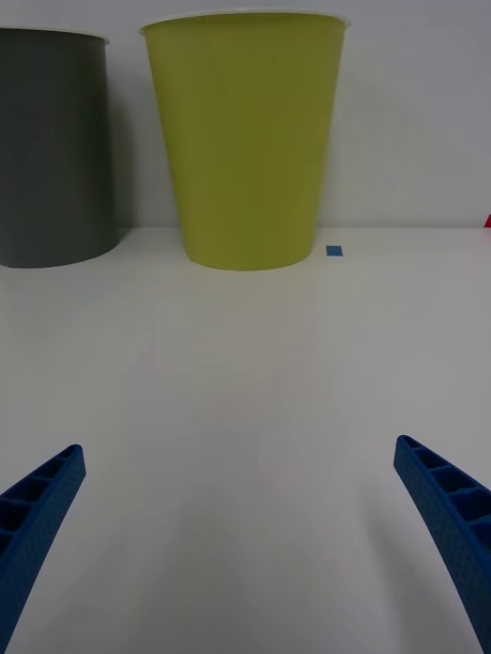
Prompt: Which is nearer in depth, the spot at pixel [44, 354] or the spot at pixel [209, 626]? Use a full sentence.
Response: When the spot at pixel [44, 354] and the spot at pixel [209, 626] are compared by distance to the camera, the closer is the spot at pixel [209, 626].

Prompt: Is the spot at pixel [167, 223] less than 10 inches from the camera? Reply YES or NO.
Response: NO

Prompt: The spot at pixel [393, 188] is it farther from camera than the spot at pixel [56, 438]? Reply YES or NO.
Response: YES

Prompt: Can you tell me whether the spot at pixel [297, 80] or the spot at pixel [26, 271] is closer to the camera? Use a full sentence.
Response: Of the spot at pixel [297, 80] and the spot at pixel [26, 271], nearest the camera position is the spot at pixel [297, 80].

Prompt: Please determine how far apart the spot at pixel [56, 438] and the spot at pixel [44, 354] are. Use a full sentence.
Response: A straight line from the spot at pixel [56, 438] to the spot at pixel [44, 354] would be 4.0 inches long.

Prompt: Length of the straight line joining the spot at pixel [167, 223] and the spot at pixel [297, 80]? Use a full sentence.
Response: Measured point to point, the spot at pixel [167, 223] and the spot at pixel [297, 80] are 12.5 inches apart.

